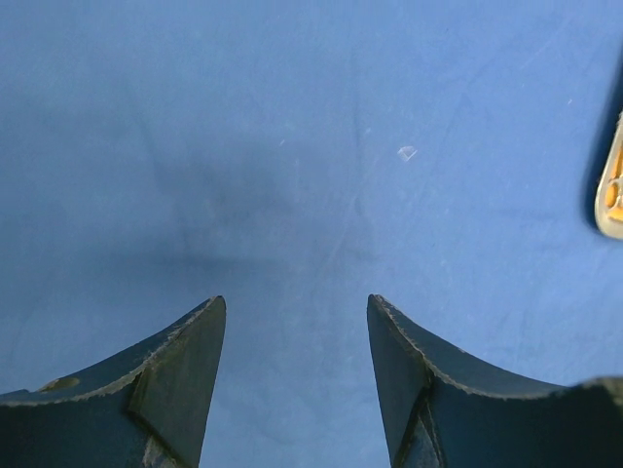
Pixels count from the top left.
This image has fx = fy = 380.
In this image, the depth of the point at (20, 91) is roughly 15 cm.
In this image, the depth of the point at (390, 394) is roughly 11 cm.
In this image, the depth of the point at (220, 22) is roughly 17 cm.
